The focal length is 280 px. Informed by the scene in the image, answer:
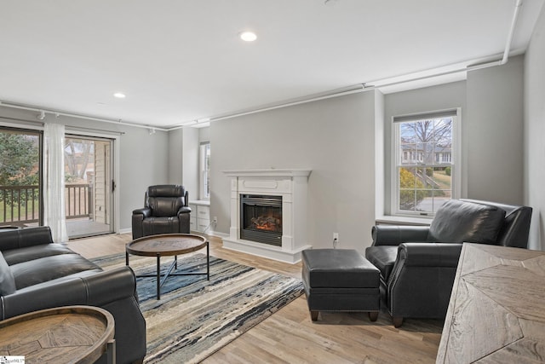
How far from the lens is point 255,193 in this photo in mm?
4297

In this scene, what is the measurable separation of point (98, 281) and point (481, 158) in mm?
3435

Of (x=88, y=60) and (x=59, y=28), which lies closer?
(x=59, y=28)

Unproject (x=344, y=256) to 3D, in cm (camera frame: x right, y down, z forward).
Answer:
(63, 65, 246)

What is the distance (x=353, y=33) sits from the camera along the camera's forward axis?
229 cm

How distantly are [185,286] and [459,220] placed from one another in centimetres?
267

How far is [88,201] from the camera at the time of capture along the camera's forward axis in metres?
7.01

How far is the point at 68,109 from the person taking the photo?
4.71 meters

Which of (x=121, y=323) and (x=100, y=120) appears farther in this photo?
(x=100, y=120)

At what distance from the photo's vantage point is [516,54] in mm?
2691

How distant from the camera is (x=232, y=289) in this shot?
2869mm

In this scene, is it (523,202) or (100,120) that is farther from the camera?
(100,120)

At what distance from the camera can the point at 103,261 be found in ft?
12.5

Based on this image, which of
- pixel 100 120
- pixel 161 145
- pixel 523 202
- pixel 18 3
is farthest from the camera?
pixel 161 145

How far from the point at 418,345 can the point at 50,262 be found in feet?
9.08

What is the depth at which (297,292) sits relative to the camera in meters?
2.80

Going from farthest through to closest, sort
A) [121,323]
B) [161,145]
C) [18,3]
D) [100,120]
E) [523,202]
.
[161,145], [100,120], [523,202], [18,3], [121,323]

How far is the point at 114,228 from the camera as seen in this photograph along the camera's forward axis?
5.61 meters

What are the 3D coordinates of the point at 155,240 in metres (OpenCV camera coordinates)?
(-1.31, 0.66, 3.14)

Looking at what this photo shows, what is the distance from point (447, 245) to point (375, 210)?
1.56 metres

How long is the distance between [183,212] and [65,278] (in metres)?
2.62

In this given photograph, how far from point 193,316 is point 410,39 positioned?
2.98m

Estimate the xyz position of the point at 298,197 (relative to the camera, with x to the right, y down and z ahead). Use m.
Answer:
(0.37, 0.22, 3.97)
